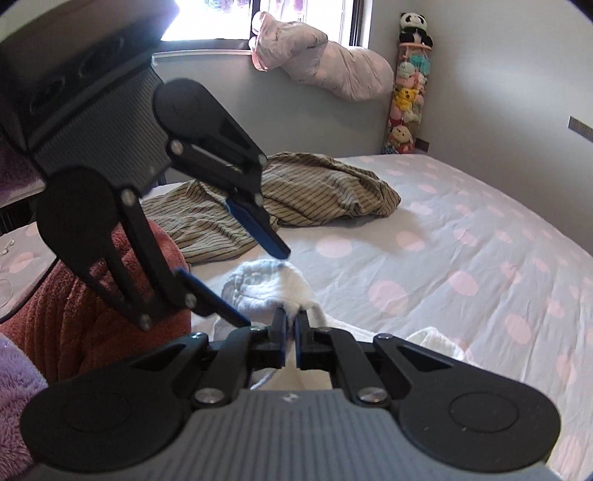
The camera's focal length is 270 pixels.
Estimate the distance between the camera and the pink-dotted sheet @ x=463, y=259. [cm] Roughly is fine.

50 centimetres, roughly.

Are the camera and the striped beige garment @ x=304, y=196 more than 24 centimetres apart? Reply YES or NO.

YES

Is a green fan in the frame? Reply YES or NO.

NO

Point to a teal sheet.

I don't see any teal sheet in this image.

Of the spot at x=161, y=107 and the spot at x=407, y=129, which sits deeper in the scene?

The spot at x=407, y=129, I'd say.

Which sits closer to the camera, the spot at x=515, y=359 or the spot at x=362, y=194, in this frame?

Should be the spot at x=515, y=359.

